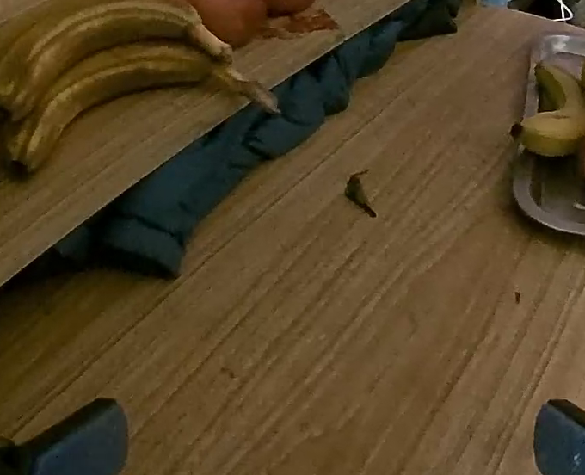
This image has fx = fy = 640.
The camera's distance to the spot at x=2, y=370 comes out to 322 mm.
The camera's distance to the spot at x=139, y=370 comes out to 321 mm.
The camera's distance to the spot at x=249, y=189 comes out to 429 mm.
The camera's distance to the spot at x=440, y=27 comes out to 591 mm.
